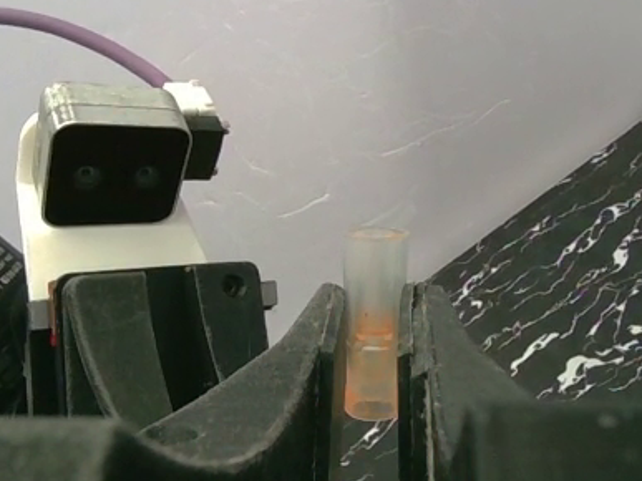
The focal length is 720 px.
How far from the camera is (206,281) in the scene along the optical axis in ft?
0.767

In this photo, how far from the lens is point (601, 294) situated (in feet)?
2.068

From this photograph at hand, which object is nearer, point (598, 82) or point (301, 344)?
point (301, 344)

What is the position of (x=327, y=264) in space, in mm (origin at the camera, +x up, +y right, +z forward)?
(-26, 10, 817)

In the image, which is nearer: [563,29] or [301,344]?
[301,344]

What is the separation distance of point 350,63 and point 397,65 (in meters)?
0.051

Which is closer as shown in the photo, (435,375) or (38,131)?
(435,375)

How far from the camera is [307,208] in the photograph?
79.0cm

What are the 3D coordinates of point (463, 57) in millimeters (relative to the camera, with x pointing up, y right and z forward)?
(202, 158, 775)

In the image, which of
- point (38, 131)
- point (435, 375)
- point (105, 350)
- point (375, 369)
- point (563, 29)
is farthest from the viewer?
point (563, 29)

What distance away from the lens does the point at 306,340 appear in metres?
0.108

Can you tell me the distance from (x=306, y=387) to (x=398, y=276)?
0.058 m

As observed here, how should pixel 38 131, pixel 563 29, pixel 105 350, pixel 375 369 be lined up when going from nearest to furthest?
pixel 375 369
pixel 105 350
pixel 38 131
pixel 563 29

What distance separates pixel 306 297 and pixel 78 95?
60.8 cm

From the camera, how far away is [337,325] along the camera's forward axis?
0.118 m

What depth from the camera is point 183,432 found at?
0.251 ft

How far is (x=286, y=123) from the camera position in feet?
2.476

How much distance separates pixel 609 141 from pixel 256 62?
423 mm

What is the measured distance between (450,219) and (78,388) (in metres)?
0.660

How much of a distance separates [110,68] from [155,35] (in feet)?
0.170

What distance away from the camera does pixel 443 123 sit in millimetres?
794

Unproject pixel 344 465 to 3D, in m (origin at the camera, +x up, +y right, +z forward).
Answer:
(-0.201, 0.023, 0.654)

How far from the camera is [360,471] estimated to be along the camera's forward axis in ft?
2.078
